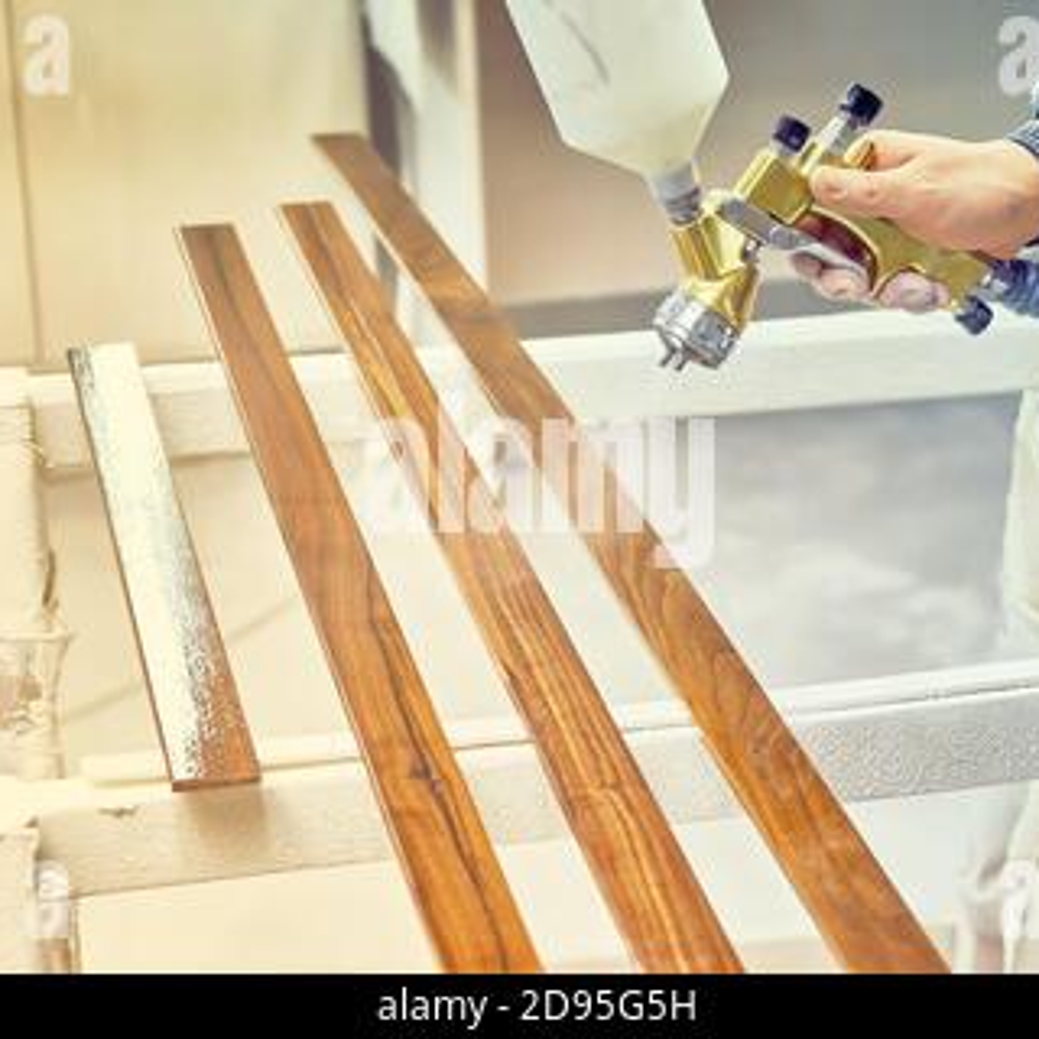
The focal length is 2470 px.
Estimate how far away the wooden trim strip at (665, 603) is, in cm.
93.3
